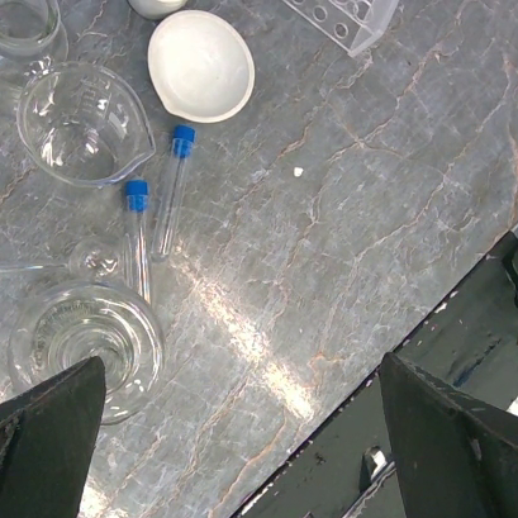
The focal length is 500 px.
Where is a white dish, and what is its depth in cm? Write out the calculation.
Pixel: (199, 60)
Opposite edges: (148, 66), (253, 66)
Span in the image = 253 - 148 = 105 px
Physical span ≈ 6.4 cm
Distance = focal length * physical span / span in the image = 500 * 6.4 / 105 = 30.5 cm
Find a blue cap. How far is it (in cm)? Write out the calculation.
Pixel: (183, 133)
Opposite edges: (184, 124), (184, 157)
Span in the image = 157 - 124 = 33 px
Physical span ≈ 2.0 cm
Distance = focal length * physical span / span in the image = 500 * 2.0 / 33 = 30.3 cm
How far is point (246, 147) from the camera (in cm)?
32.9
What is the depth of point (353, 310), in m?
0.363
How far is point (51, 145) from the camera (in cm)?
28.6
